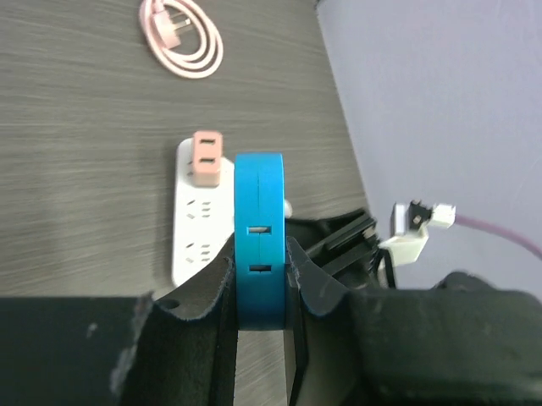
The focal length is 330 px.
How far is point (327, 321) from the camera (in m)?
0.054
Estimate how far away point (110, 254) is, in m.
0.294
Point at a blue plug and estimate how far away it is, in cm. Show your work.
Position in the image: (258, 194)
Edges: (259, 153), (259, 330)
Size in the image = 330 - 153 = 177 px
True size ≈ 6.3 cm
Depth = focal length · true size / size in the image = 330 · 6.3 / 177 = 11.7 cm
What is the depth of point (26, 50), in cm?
29.0
